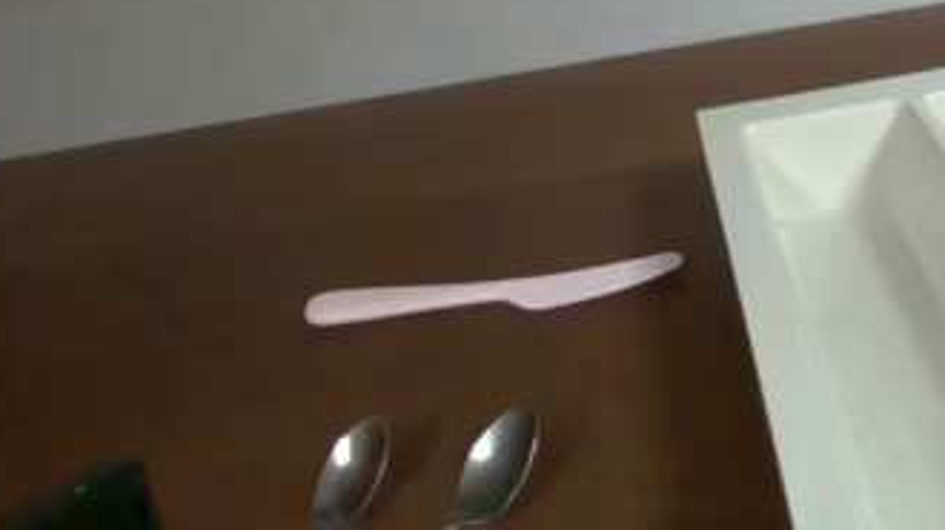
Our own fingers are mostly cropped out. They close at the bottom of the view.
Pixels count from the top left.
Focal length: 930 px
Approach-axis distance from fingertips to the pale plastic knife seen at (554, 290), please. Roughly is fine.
About 11 inches.
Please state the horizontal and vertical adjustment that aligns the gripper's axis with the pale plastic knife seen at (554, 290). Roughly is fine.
1 inch to the left and 6 inches down.
